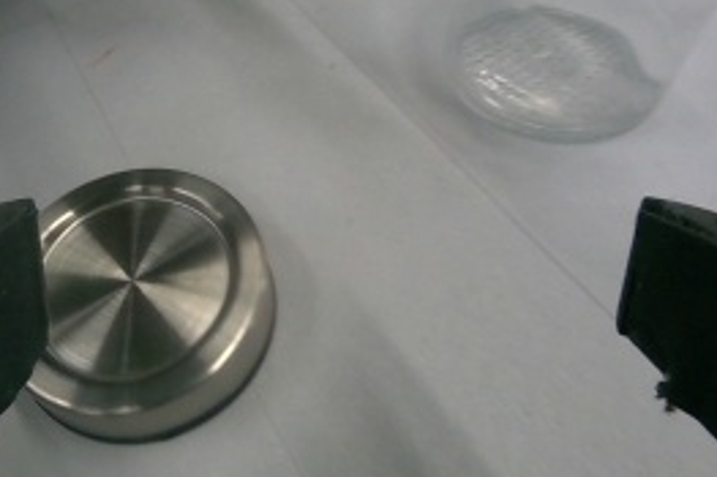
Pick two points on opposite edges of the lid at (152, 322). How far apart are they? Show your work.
Actual size ≈ 7.3 cm
Opposite edges: (145, 439), (163, 170)
Size in pixels = √((163 − 145)² + (439 − 170)²) = 270 px
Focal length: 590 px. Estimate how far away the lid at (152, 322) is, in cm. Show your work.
Distance = focal length × actual size ÷ size in pixels = 590 × 7.3 ÷ 270 = 16.0 cm
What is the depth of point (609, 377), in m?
0.149
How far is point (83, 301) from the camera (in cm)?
15.1
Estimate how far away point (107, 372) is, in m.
0.142
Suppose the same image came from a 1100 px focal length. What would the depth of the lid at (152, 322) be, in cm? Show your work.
Distance = focal length × actual size ÷ size in pixels = 1100 × 7.3 ÷ 270 = 29.7 cm
